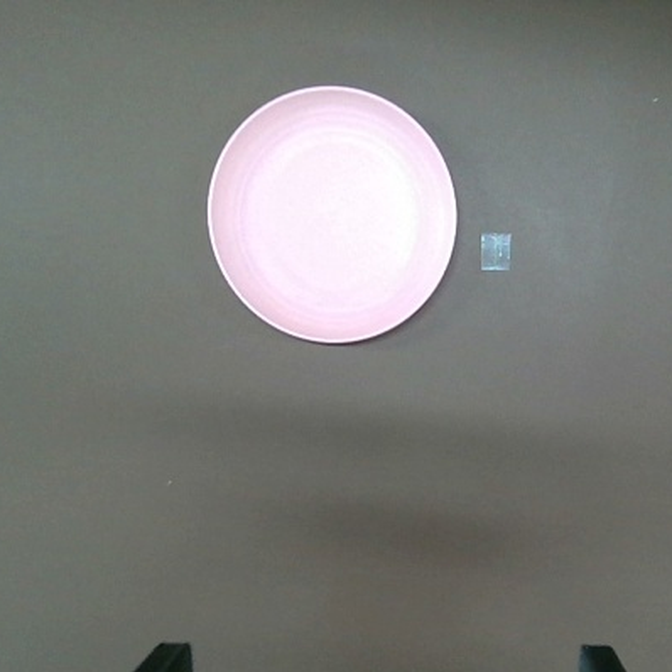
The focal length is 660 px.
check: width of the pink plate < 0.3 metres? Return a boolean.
true
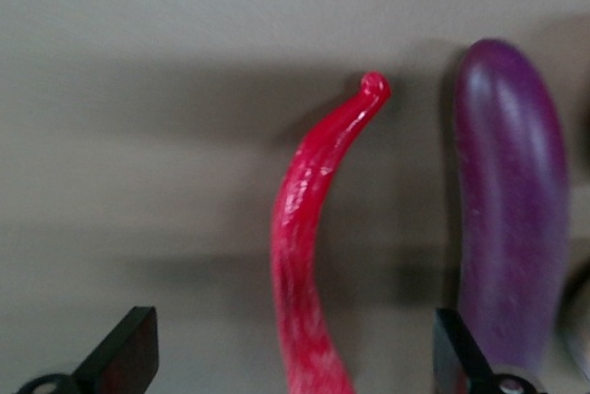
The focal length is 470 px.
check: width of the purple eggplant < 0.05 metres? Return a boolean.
true
